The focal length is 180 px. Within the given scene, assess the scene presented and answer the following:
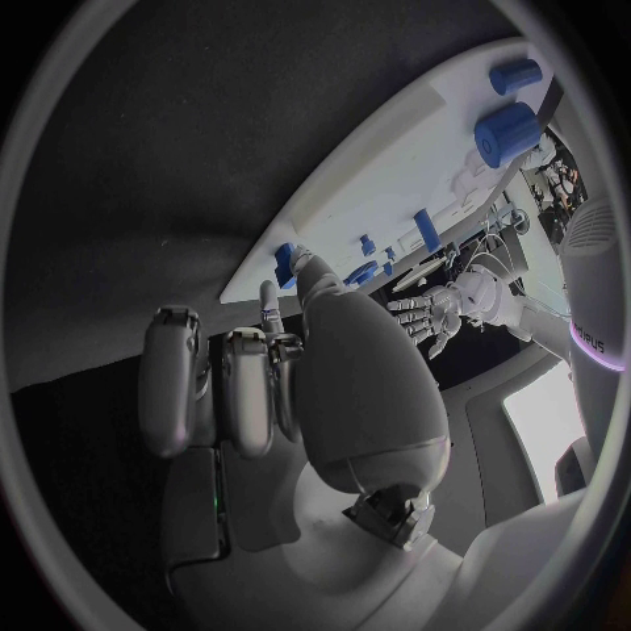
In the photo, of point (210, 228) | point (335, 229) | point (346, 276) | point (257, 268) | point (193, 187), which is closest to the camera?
point (193, 187)

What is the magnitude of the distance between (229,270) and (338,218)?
0.10 meters

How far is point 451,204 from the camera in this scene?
203 millimetres

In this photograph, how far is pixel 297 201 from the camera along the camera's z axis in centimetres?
10.2

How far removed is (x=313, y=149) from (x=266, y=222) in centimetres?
5.3

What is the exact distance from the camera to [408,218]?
0.16 metres

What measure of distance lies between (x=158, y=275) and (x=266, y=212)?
0.285 feet

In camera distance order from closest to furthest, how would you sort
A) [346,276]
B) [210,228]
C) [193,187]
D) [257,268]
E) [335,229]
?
[193,187], [210,228], [335,229], [257,268], [346,276]

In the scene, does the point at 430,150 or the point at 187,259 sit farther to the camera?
the point at 187,259

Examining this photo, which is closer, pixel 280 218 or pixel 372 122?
pixel 372 122

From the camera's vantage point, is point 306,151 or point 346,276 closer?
point 306,151

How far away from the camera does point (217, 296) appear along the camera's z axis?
169 mm

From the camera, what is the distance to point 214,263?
12.5cm

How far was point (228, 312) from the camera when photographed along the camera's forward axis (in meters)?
0.22

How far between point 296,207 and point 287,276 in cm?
4.4

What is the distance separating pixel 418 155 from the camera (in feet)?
0.26

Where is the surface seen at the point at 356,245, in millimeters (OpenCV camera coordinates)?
(45, -55, 167)

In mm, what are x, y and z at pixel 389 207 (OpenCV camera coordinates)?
(63, -69, 124)

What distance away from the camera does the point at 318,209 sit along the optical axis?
0.10 m

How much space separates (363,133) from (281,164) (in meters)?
0.05

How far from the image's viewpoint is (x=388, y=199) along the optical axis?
11.3 cm

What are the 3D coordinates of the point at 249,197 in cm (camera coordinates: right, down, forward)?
(-3.7, -5.5, 9.2)
